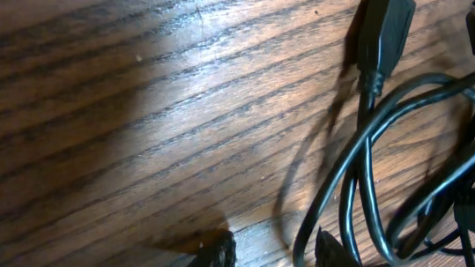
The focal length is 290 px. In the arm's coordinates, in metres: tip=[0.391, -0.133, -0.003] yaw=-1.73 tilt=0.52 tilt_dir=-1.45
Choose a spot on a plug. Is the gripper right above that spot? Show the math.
Plug: pixel (391, 8)
Going straight down, the gripper lands at: (262, 230)
Error right in the image ≈ 0.042 m
Error up in the image ≈ 0.076 m
Image right, in the arm's axes = (cos(yaw), sin(yaw)) = (cos(-1.73), sin(-1.73)) = (-0.159, -0.987)
Image up, in the arm's axes = (-sin(yaw), cos(yaw)) = (0.987, -0.159)
Move = error right * image right + error up * image up = 0.042 * (-0.159, -0.987) + 0.076 * (0.987, -0.159) = (0.068, -0.054) m
Target = tip + move = (0.391, -0.133) + (0.068, -0.054) = (0.459, -0.187) m
Length of the move = sqrt(0.068^2 + (-0.054)^2) = 0.087 m
Lined up (within 0.02 m)? 0.087 >= 0.02, so no
